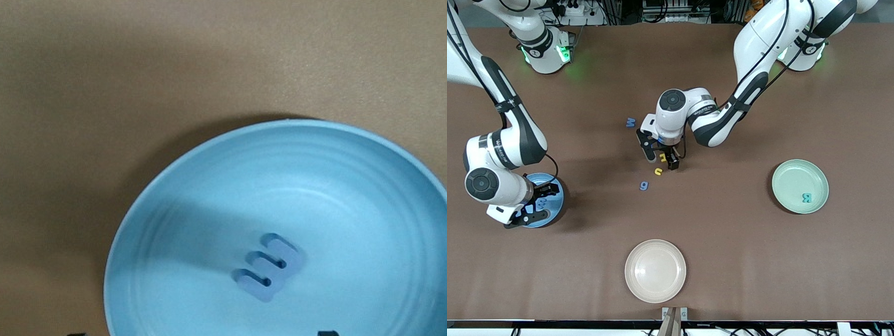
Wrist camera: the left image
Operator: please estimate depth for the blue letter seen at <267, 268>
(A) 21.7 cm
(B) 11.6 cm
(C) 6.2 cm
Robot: A
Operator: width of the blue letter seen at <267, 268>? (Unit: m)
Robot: 0.026 m.
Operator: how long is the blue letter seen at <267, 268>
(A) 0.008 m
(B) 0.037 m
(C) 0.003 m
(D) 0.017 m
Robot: B
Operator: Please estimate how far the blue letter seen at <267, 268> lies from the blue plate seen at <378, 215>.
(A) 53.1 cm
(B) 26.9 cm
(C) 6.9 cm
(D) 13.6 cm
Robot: C
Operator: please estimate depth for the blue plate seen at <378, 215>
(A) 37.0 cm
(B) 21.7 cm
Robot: B
